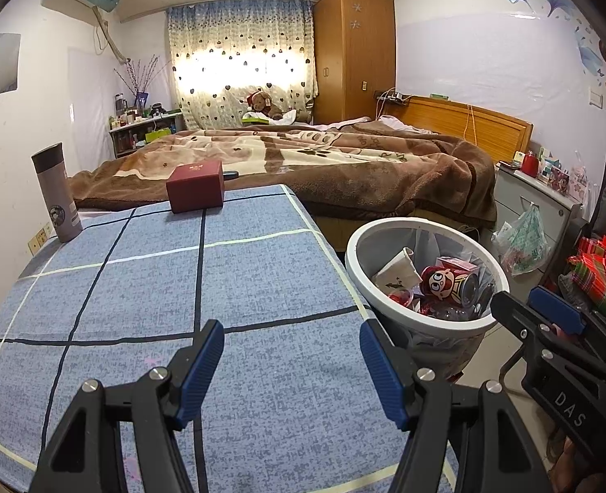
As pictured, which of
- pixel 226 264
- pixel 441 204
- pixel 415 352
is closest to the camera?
pixel 415 352

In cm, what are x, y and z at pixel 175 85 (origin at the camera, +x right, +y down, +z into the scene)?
(-128.7, -169.8, 199.4)

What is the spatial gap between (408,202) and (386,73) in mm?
1865

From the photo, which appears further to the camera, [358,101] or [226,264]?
[358,101]

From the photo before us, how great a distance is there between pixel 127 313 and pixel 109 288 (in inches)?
2.70

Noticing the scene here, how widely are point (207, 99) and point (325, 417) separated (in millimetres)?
2851

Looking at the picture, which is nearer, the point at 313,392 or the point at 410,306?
the point at 313,392

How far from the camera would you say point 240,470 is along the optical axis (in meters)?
0.113

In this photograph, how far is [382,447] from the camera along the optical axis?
0.421 ft

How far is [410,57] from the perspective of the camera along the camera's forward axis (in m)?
1.615

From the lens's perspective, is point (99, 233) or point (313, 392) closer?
point (313, 392)

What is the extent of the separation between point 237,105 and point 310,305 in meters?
2.746

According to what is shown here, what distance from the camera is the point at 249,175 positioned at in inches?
31.55

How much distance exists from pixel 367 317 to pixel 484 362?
811mm

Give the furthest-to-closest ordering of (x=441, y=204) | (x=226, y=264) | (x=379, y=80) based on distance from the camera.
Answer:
(x=379, y=80)
(x=441, y=204)
(x=226, y=264)

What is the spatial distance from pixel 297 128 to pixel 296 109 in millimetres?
1016

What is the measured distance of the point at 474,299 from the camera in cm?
30.3

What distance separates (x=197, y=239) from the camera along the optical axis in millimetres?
353

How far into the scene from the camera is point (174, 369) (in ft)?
0.232

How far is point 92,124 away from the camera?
1.385 metres

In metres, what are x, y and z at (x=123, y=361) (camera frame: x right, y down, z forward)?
(-0.166, 0.105, 0.173)

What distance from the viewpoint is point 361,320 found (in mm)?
233

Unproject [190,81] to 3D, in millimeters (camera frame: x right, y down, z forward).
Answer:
(-1141, -1735, 2033)
